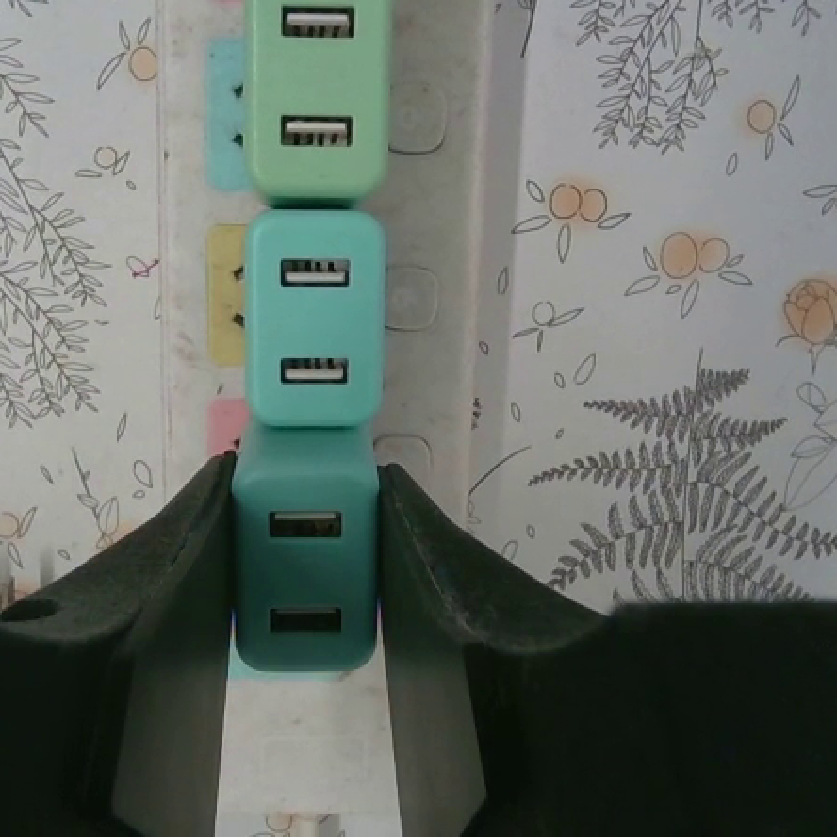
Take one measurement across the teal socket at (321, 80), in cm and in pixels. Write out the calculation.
Actual size ≈ 2.4 cm
Edge pixels: (247, 80), (389, 80)
Size in the image = 389 − 247 = 142 px
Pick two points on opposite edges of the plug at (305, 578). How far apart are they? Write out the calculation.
Actual size ≈ 4.2 cm
Edge pixels: (305, 430), (305, 670)
Size in the image = 670 − 430 = 240 px
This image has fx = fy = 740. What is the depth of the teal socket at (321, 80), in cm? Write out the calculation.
Distance from the camera = focal length × actual size / size in the image = 740 × 2.4 / 142 = 12.5 cm
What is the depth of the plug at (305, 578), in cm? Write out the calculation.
Distance from the camera = focal length × actual size / size in the image = 740 × 4.2 / 240 = 12.9 cm
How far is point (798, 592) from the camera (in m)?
0.231
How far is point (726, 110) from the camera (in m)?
0.203
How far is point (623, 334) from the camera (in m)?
0.214
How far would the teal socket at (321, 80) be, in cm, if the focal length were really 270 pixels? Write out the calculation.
Distance from the camera = focal length × actual size / size in the image = 270 × 2.4 / 142 = 4.6 cm
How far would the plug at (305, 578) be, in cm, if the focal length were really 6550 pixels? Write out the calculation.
Distance from the camera = focal length × actual size / size in the image = 6550 × 4.2 / 240 = 114.6 cm
